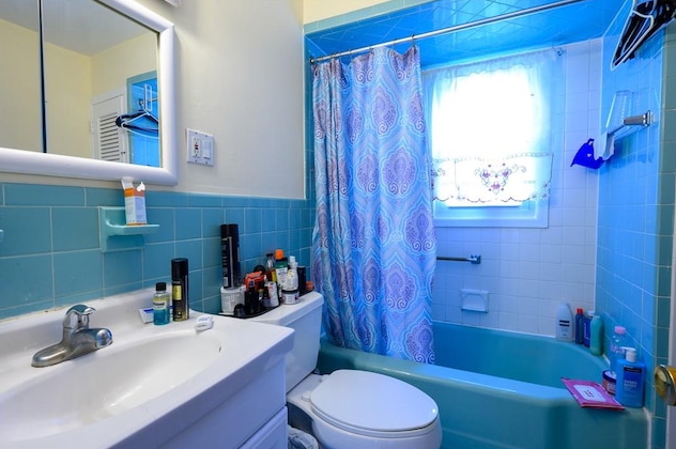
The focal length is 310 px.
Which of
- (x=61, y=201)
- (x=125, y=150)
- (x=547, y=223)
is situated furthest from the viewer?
(x=547, y=223)

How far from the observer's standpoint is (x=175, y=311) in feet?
3.06

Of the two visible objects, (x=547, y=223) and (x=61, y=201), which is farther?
(x=547, y=223)

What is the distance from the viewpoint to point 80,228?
80 cm

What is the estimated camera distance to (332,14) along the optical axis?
1632mm

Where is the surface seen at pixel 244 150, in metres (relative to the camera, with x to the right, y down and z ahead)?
(-0.40, -0.32, 1.32)

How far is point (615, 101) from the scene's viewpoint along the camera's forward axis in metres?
1.44

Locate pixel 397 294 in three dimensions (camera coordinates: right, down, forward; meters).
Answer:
(0.30, 0.35, 1.55)

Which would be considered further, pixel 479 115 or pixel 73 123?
pixel 479 115

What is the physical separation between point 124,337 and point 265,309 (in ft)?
1.57

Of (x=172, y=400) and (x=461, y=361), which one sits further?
(x=461, y=361)

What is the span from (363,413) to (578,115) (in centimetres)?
194

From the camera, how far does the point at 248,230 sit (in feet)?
4.38

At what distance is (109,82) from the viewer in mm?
883

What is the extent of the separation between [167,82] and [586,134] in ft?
6.87

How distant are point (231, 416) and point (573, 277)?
6.51 ft

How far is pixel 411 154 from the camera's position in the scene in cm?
152

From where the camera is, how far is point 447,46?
5.90ft

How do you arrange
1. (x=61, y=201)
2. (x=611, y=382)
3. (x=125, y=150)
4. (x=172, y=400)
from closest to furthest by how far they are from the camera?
(x=172, y=400) → (x=61, y=201) → (x=125, y=150) → (x=611, y=382)

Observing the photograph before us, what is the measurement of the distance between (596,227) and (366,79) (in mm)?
1534

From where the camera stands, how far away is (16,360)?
2.14 feet

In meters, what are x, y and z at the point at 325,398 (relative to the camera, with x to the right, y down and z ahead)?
(-0.05, 0.64, 1.13)

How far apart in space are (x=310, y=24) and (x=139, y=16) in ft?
3.28
